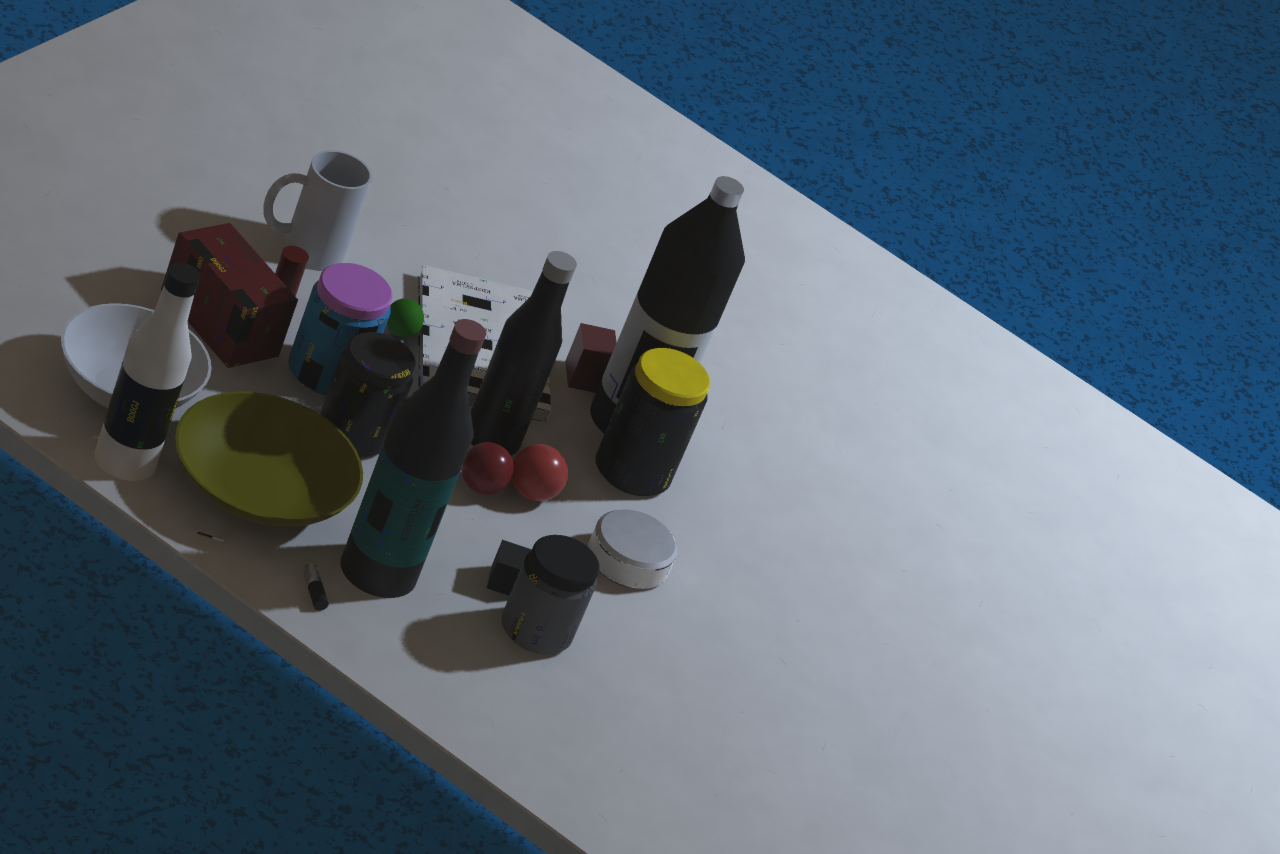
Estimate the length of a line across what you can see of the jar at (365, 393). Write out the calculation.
True span: about 10.7 cm
Endpoints: (345, 435), (393, 337)
Span in pixels = sqrt((393 - 345)^2 + (435 - 337)^2) = 109 px
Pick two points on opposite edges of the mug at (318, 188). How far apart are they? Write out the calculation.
True span: about 10.6 cm
Endpoints: (298, 246), (332, 150)
Span in pixels = sqrt((332 - 298)^2 + (246 - 150)^2) = 102 px
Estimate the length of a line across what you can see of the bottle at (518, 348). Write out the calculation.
True span: about 5.9 cm
Endpoints: (498, 341), (554, 362)
Span in pixels = sqrt((554 - 498)^2 + (362 - 341)^2) = 60 px
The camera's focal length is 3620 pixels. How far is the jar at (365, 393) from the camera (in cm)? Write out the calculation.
Depth = focal length * true span / span in pixels = 3620 * 10.7 / 109 = 355.4 cm
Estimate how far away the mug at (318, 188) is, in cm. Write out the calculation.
Depth = focal length * true span / span in pixels = 3620 * 10.6 / 102 = 376.2 cm
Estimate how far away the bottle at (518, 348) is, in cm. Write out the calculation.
Depth = focal length * true span / span in pixels = 3620 * 5.9 / 60 = 356.0 cm
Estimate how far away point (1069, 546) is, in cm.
384.5
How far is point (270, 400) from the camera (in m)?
3.534
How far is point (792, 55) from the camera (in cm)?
620.5
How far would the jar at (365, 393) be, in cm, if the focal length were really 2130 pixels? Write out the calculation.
Depth = focal length * true span / span in pixels = 2130 * 10.7 / 109 = 209.1 cm
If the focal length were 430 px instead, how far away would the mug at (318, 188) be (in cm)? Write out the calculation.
Depth = focal length * true span / span in pixels = 430 * 10.6 / 102 = 44.7 cm
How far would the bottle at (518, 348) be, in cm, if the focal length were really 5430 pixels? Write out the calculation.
Depth = focal length * true span / span in pixels = 5430 * 5.9 / 60 = 534.0 cm
